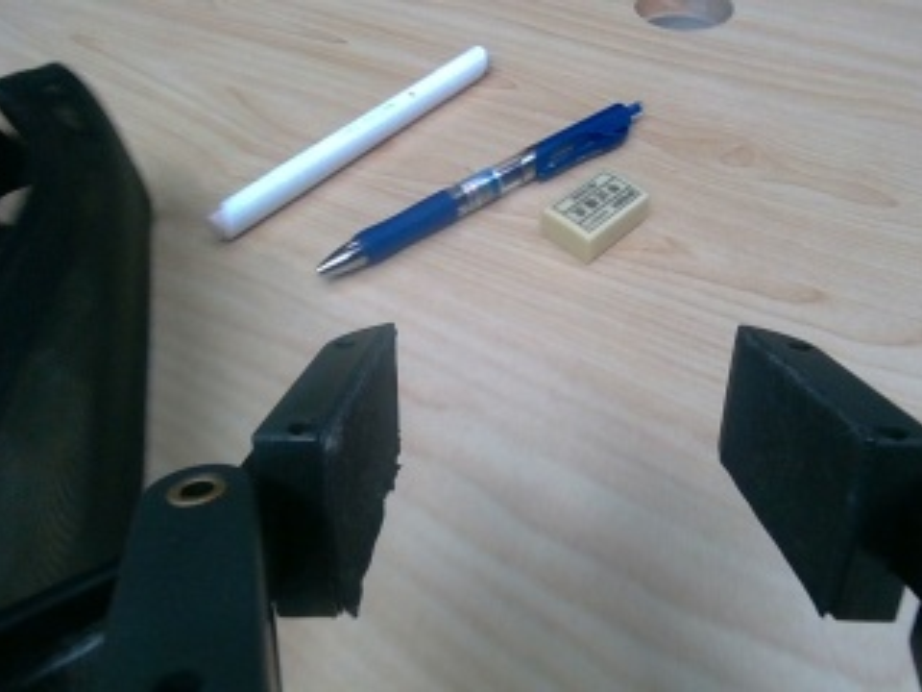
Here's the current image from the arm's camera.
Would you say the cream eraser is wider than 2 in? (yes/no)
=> No
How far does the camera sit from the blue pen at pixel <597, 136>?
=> 9.8 in
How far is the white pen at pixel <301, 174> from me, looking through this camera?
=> 9.5 in
